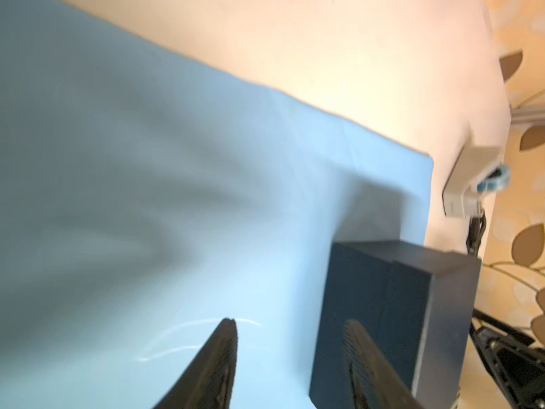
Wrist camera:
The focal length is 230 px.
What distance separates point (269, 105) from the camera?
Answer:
approx. 134 mm
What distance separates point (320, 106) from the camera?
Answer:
approx. 157 mm
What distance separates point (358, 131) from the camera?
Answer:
approx. 184 mm
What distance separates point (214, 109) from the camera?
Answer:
approx. 117 mm
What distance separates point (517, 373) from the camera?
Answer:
approx. 214 mm
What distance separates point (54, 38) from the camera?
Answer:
approx. 84 mm
